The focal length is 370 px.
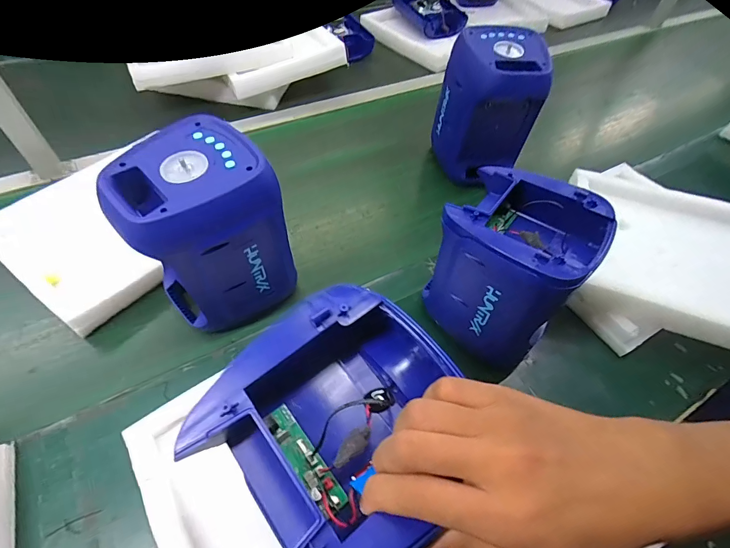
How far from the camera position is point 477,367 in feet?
1.783

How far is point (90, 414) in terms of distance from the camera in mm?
474

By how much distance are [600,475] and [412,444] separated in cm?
10.0

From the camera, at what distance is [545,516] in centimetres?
17.9

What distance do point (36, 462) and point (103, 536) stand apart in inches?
5.01

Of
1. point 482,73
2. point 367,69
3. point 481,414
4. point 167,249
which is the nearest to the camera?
point 481,414

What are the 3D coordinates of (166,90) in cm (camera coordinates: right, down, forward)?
(-49.5, -45.8, 92.6)

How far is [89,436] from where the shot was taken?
0.458m

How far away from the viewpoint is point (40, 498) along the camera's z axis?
42.0 centimetres

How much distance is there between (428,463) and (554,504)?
0.062 m

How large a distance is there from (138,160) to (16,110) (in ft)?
1.446

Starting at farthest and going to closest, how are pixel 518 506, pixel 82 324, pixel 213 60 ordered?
pixel 213 60
pixel 82 324
pixel 518 506

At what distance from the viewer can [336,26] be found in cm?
114.7

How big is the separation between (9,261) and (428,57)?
3.973 feet

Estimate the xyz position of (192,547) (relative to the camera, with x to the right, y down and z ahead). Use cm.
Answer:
(-17.7, 28.0, 38.1)

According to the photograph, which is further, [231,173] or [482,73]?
[482,73]

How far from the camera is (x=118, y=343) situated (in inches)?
21.85

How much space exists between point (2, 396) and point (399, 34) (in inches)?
54.55

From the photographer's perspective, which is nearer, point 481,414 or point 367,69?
point 481,414

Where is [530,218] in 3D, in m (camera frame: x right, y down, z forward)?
(0.222, -0.075, 0.497)

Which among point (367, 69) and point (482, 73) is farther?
point (367, 69)

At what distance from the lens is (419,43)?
48.74 inches

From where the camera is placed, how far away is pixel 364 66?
1.151 metres
